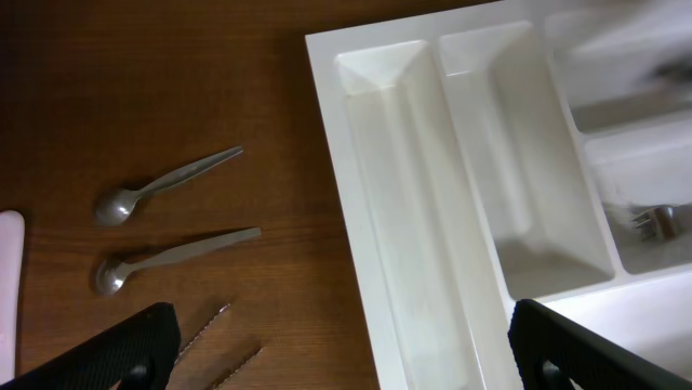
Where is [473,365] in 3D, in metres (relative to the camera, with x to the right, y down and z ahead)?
(0.096, 0.129, 0.266)

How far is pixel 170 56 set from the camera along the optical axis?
0.310 metres

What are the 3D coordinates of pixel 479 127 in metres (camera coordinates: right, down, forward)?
(0.114, -0.059, 0.301)

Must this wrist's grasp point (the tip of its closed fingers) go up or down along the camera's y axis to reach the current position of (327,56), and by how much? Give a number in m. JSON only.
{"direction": "up", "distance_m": 0.136}

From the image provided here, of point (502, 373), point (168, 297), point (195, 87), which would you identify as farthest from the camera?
point (195, 87)

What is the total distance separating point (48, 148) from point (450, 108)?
1.078ft

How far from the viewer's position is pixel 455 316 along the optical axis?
0.896 feet

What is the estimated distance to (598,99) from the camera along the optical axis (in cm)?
30.7

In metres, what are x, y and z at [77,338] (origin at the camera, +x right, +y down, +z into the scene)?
(-0.206, 0.109, 0.265)

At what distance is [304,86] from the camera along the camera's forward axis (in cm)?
30.7

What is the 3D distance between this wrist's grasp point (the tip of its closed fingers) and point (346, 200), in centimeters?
14.7

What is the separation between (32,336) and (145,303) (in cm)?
8.6

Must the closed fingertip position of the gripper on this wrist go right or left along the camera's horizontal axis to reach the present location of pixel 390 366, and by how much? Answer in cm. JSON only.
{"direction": "right", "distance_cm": 2.8}

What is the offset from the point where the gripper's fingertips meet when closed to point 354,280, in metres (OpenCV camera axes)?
(0.006, 0.032, 0.182)

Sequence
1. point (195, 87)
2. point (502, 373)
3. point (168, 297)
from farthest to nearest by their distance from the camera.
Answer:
1. point (195, 87)
2. point (168, 297)
3. point (502, 373)

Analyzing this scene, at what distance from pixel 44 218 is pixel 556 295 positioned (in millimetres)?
390

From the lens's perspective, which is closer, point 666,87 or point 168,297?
point 168,297

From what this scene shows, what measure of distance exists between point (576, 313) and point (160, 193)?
1.136 feet

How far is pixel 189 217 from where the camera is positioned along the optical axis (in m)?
0.284

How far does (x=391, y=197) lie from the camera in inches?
11.38

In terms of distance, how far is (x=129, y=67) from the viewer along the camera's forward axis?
307 millimetres

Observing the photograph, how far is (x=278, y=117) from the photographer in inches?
11.84

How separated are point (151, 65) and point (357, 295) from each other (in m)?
0.266

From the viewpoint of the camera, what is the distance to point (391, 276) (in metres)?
0.278

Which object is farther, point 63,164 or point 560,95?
point 63,164

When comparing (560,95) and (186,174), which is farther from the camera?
(186,174)

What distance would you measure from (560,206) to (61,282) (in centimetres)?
39.4
